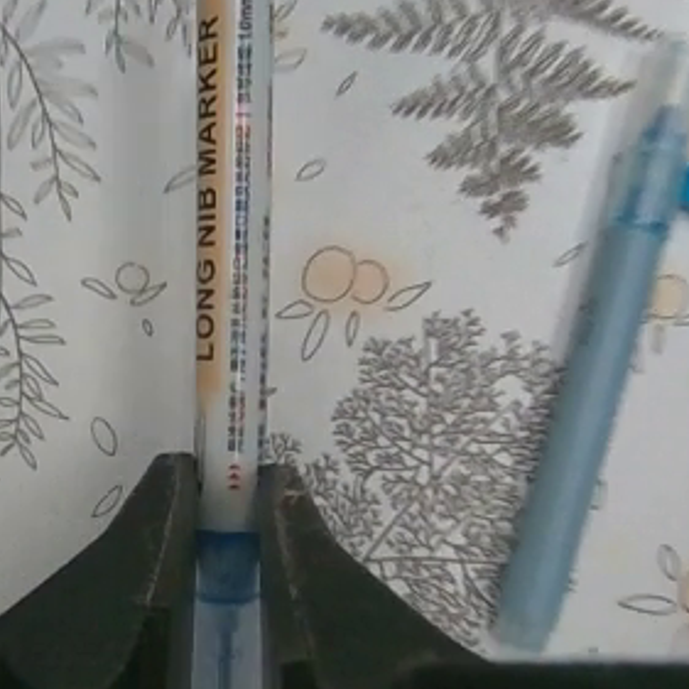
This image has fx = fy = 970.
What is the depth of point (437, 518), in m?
0.18
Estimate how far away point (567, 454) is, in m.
0.18
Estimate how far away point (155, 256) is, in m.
0.18
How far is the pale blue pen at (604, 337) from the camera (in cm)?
19.0
